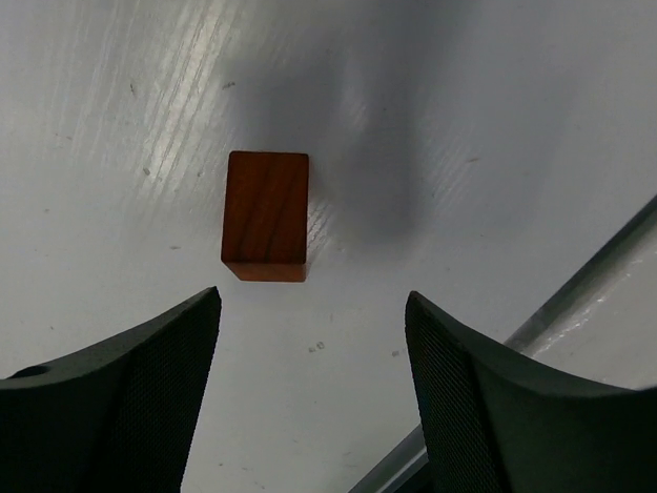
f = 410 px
From the lens, the loose reddish-brown block seen at (266, 216) is about fifteen centimetres away.
Comparing how far pixel (61, 225) and pixel (599, 320) are from the camera, the nearer is pixel (61, 225).
Depth comparison of the metal rail seen at (580, 287) and pixel (141, 128): the farther is the metal rail seen at (580, 287).
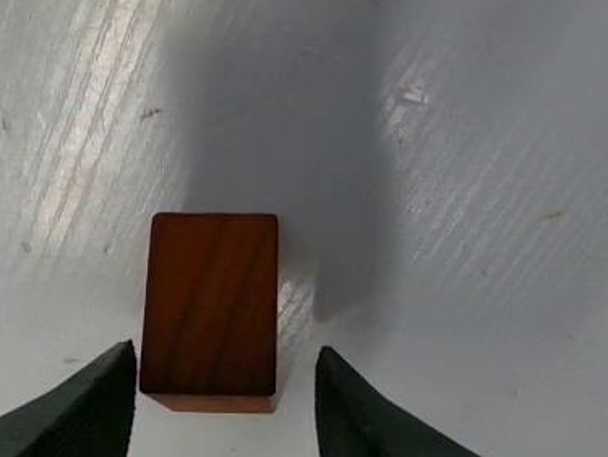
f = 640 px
From the lens, pixel (516, 158) is about fourteen centimetres away.
Comparing how far pixel (205, 47) and pixel (503, 261) are from the camera, the nearer is pixel (205, 47).
Depth comparison of the loose reddish-brown block seen at (209, 313) and pixel (578, 441): the farther is pixel (578, 441).
